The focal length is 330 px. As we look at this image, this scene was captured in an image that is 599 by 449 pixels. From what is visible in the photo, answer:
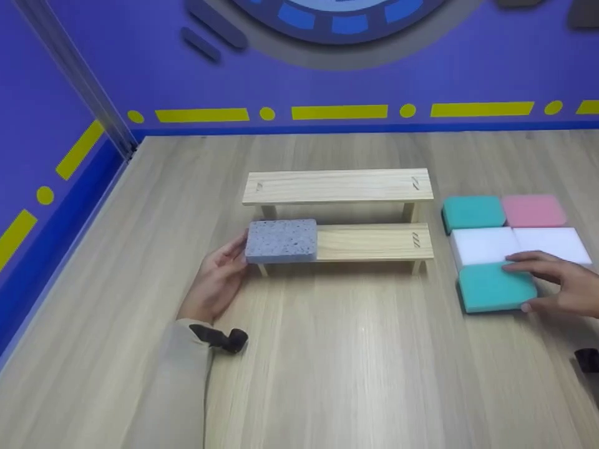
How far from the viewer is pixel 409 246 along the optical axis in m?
0.507

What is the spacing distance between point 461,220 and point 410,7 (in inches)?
15.38

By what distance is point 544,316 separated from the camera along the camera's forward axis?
46.3 cm

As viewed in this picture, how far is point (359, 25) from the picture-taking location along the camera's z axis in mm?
596

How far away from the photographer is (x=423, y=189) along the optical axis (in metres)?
0.495

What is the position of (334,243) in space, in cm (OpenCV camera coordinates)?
(5.6, 3.1, 52.8)

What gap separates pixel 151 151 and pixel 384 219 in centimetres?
56.8

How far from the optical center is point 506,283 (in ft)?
1.539

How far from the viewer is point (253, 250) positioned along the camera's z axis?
51.4 centimetres

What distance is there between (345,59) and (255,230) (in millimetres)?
397

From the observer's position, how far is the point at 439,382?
43.5 centimetres

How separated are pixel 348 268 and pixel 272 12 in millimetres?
480

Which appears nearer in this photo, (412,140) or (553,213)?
(553,213)

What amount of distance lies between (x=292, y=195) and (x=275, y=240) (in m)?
0.076

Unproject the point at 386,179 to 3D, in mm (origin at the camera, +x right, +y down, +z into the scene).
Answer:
(139, -72, 511)

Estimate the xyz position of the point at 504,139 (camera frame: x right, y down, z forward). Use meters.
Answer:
(0.461, -0.193, 0.699)

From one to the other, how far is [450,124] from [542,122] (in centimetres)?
20.0

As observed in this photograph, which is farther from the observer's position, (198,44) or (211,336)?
(198,44)

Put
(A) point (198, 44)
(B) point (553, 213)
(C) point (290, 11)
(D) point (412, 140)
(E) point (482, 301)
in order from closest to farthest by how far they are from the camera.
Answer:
(E) point (482, 301)
(B) point (553, 213)
(C) point (290, 11)
(A) point (198, 44)
(D) point (412, 140)

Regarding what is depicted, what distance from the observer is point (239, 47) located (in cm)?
66.1

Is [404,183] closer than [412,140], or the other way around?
[404,183]

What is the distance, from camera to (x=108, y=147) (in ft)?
2.781

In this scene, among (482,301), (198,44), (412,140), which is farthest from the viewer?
(412,140)
